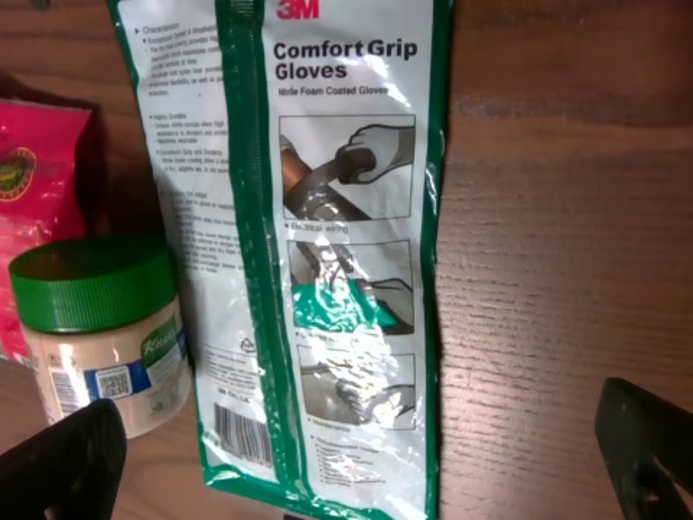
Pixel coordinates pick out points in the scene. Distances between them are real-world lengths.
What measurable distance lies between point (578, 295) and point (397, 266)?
68mm

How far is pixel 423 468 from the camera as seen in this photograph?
0.712 feet

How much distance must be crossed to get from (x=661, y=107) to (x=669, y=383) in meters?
0.100

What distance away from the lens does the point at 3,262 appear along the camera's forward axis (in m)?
0.236

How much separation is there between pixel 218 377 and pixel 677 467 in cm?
20.7

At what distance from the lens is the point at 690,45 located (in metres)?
0.138

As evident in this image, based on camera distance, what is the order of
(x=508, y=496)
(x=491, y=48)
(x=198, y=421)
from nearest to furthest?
1. (x=491, y=48)
2. (x=508, y=496)
3. (x=198, y=421)

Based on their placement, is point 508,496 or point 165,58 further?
point 508,496

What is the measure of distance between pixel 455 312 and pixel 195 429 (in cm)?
17.9

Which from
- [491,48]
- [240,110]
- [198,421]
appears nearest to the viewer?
[491,48]

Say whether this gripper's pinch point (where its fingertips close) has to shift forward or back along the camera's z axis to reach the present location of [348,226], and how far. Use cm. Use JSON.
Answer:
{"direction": "forward", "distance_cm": 8.4}

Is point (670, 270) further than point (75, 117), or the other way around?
point (75, 117)

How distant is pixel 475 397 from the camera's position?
0.671 ft

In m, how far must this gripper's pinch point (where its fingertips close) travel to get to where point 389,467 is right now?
0.144

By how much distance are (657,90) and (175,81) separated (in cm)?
17.5

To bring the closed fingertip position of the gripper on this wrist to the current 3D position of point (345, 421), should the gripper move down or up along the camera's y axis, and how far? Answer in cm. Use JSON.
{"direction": "down", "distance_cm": 3.9}

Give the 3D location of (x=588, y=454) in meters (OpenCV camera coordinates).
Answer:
(0.101, 0.081, 0.195)

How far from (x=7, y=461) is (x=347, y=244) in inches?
5.02

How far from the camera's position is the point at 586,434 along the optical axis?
192 mm

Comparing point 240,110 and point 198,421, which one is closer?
point 240,110

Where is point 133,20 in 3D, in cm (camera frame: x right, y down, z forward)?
(-8.7, -9.8, 19.0)

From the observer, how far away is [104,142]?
0.756ft

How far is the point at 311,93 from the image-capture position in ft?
0.547

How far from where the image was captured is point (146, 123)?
20.6cm

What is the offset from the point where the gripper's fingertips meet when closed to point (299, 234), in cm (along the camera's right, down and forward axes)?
(-1.8, -4.4, 9.0)

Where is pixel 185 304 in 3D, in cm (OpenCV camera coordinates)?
(-8.0, 2.2, 23.3)

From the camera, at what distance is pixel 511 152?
0.166 metres
